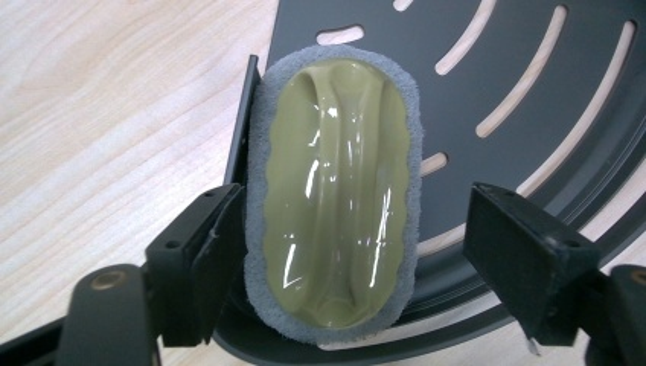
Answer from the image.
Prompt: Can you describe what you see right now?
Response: A scrub sponge with a glossy green handle and a grey pad sits on a dark slotted tray on a light wood-grain surface, between my black gripper fingers.

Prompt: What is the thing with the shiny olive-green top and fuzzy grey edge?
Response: A sponge or scrubber with a handle.

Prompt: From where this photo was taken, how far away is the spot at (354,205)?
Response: 13.4 centimetres

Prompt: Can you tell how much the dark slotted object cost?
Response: No, the photo can't show that.

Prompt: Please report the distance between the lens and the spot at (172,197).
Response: 16.9 centimetres

